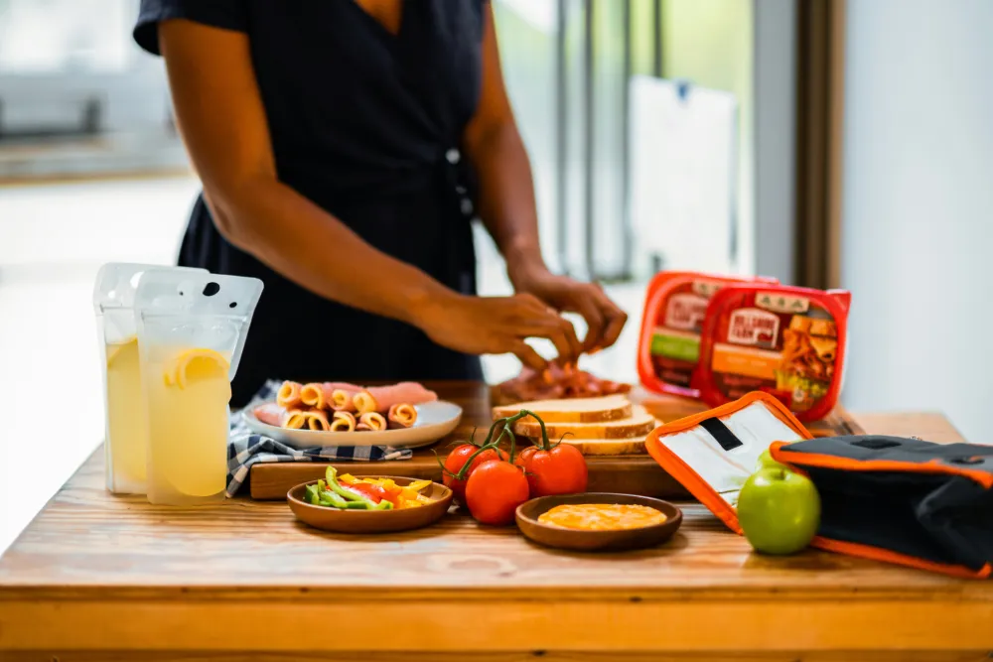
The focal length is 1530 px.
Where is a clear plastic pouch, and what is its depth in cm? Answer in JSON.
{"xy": [191, 377], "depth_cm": 144.4}
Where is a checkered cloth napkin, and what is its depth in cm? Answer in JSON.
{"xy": [279, 452], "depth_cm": 150.8}
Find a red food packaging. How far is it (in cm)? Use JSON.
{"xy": [775, 345], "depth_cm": 166.9}
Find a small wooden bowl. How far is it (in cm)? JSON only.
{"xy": [596, 536], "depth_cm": 129.9}
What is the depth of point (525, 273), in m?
1.970
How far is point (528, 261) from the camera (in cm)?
198.7
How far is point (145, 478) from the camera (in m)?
1.485
